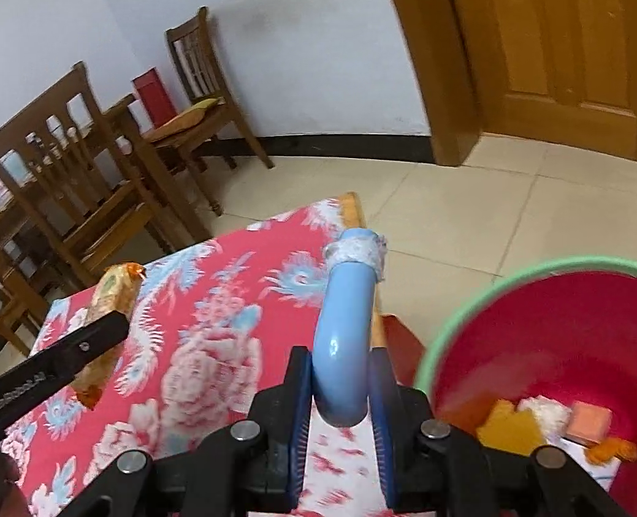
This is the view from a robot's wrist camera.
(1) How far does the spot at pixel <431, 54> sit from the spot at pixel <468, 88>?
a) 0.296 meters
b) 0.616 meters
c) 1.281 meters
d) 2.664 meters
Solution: a) 0.296 meters
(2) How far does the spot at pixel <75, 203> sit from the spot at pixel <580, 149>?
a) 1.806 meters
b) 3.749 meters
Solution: a) 1.806 meters
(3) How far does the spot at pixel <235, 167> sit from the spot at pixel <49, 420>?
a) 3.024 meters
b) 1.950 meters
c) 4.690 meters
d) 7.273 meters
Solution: b) 1.950 meters
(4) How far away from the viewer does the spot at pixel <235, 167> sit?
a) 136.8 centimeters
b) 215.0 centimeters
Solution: b) 215.0 centimeters
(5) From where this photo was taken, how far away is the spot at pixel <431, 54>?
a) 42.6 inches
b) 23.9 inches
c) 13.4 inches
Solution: a) 42.6 inches
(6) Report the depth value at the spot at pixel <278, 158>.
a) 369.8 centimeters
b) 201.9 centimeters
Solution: b) 201.9 centimeters
